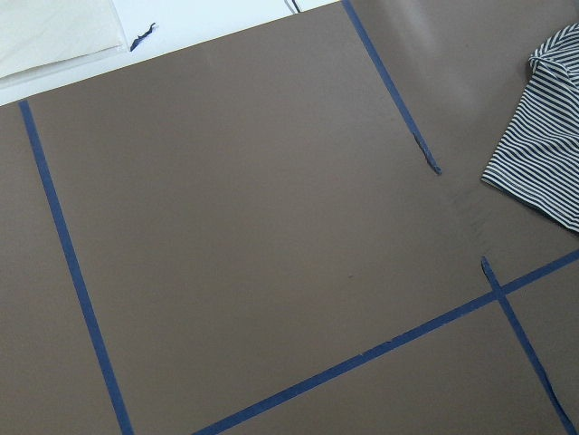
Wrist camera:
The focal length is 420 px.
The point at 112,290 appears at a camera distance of 42.3cm.
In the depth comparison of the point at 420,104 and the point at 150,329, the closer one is the point at 150,329.
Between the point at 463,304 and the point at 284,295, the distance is 19.2cm.
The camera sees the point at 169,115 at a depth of 47.4cm.
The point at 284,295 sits 43.6cm from the camera.
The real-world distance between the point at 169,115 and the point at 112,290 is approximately 20.0cm.
